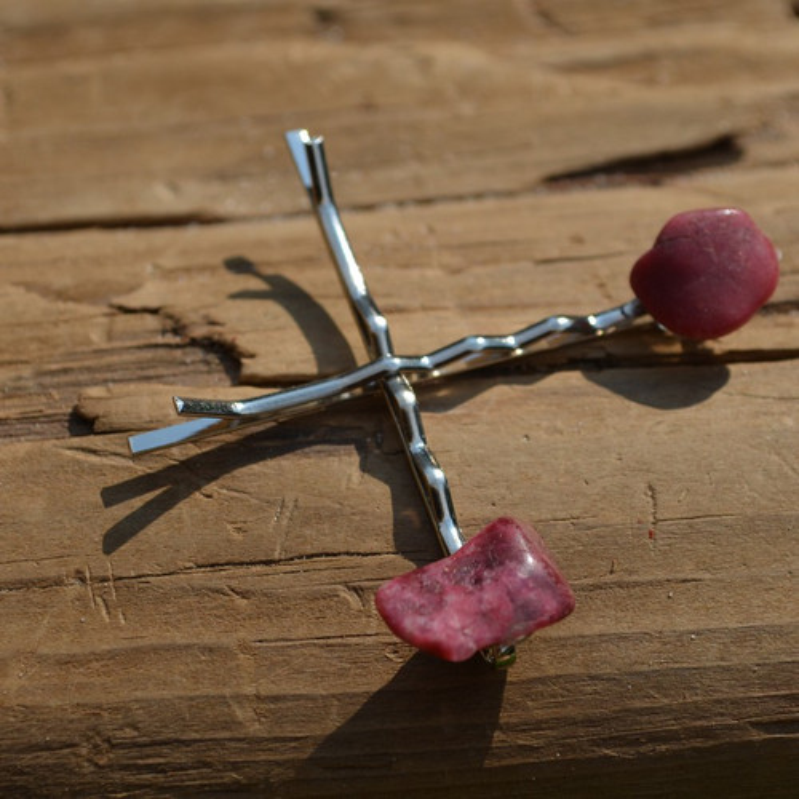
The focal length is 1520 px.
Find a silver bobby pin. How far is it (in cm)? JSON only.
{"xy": [382, 347], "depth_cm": 14.5}
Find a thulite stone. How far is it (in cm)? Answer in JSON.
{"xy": [478, 595], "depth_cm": 12.4}
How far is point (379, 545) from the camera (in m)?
0.136
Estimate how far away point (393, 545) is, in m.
0.136
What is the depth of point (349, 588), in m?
0.134
